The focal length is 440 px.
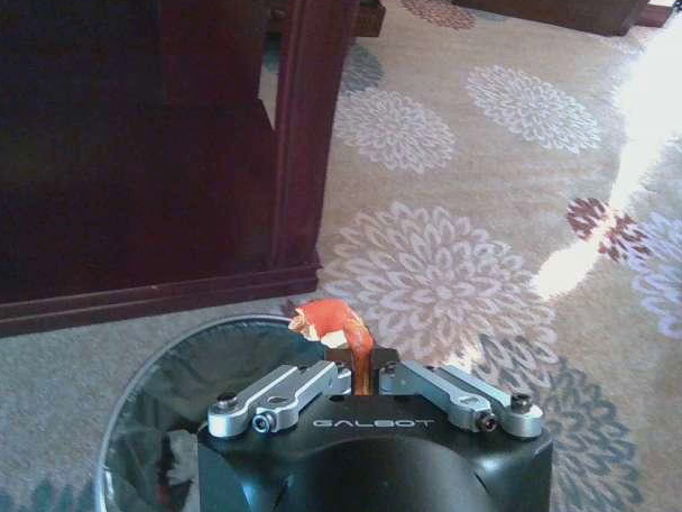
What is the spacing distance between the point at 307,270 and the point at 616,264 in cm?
71.8

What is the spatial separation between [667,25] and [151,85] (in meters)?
2.464

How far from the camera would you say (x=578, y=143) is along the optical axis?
1256mm

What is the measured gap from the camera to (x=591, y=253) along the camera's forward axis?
38.73 inches

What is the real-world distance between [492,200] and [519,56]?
0.821 metres

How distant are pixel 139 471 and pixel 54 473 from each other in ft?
0.920

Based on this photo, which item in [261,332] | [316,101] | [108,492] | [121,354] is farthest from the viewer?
[121,354]

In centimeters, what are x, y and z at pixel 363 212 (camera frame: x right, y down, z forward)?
(4.8, -9.0, 90.8)

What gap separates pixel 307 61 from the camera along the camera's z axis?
0.496 meters

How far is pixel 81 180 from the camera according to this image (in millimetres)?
720

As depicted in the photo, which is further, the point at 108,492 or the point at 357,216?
the point at 357,216

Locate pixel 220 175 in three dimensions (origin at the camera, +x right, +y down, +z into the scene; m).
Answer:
(-0.218, -0.146, 0.794)

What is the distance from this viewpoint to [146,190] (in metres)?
0.738

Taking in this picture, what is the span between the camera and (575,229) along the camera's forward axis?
1.021 meters

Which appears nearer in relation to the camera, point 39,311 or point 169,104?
point 39,311

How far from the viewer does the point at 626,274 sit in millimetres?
966

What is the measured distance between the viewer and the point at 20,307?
0.590m

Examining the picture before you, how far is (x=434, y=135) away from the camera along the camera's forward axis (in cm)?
112.1

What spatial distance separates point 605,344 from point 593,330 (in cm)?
3.1

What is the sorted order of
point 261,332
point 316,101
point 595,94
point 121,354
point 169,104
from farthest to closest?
point 595,94 → point 169,104 → point 121,354 → point 316,101 → point 261,332

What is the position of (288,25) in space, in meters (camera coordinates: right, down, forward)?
(-0.056, -0.249, 0.471)

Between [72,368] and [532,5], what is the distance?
6.624 ft

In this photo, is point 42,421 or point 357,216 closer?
point 42,421
